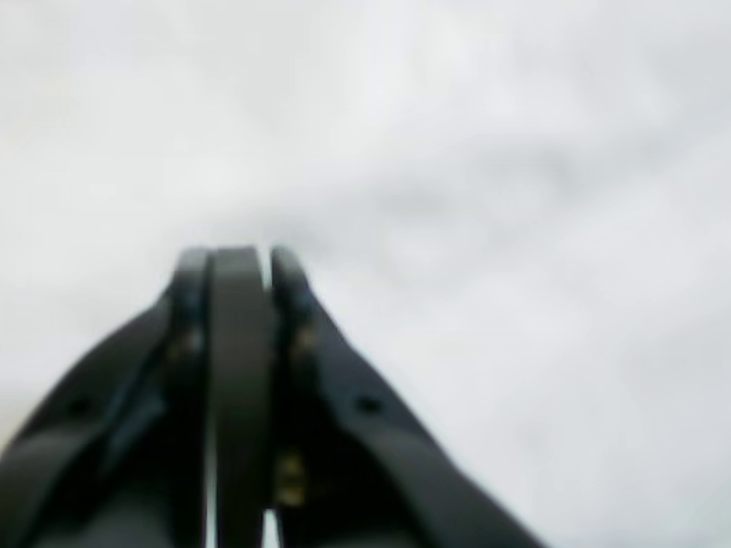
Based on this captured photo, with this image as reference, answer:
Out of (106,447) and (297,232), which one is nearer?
(106,447)

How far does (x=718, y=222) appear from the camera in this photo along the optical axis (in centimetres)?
18.4

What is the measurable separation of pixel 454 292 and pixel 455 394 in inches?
0.91

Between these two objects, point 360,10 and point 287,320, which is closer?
point 287,320

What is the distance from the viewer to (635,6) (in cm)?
19.3

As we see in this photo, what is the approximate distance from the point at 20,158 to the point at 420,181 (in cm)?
9.7

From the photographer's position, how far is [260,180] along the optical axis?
17.7cm

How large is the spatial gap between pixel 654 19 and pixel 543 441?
104 millimetres

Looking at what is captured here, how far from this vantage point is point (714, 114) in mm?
190

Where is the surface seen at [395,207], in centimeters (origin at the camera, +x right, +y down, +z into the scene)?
(0.6, -1.5, 17.7)

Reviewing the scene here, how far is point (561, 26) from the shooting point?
19.1 centimetres

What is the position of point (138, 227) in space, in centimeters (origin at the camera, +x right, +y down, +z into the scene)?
(-5.5, -1.1, 17.2)

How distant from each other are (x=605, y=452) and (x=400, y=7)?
0.376 feet

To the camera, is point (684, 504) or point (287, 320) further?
point (684, 504)

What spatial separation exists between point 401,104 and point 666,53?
63 mm

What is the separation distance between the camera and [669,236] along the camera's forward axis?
0.595 ft

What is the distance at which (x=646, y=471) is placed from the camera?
0.169 metres

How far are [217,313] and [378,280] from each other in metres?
0.073

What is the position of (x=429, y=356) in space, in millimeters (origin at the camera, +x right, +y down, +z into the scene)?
(14, 19, 170)

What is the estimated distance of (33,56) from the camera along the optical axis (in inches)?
7.04

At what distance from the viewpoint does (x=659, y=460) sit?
0.170 metres
